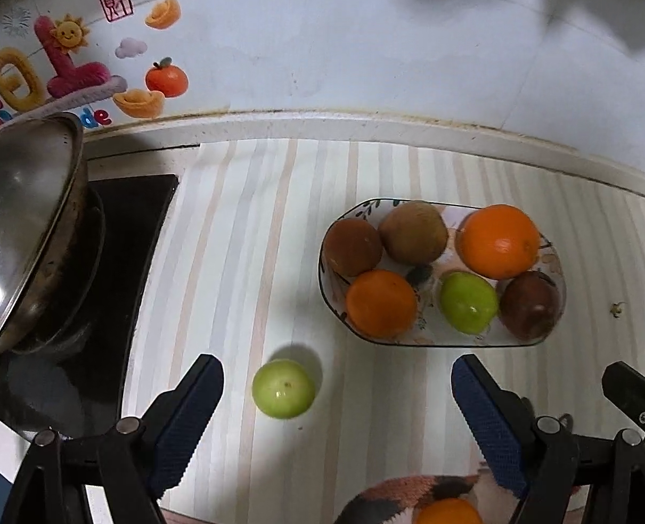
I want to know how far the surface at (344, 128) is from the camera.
Somewhere near 40.7 centimetres.
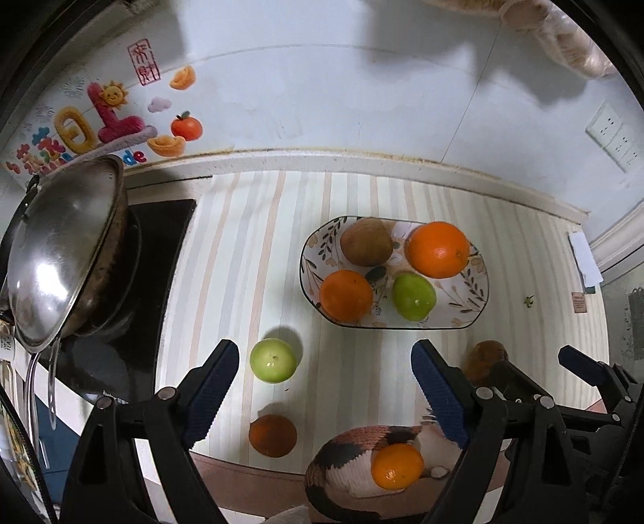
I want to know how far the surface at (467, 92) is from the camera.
Somewhere near 23.8 centimetres.
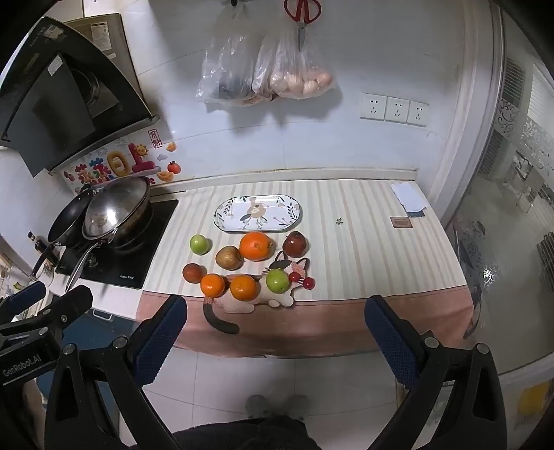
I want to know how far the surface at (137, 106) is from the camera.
Somewhere near 47.0 centimetres.
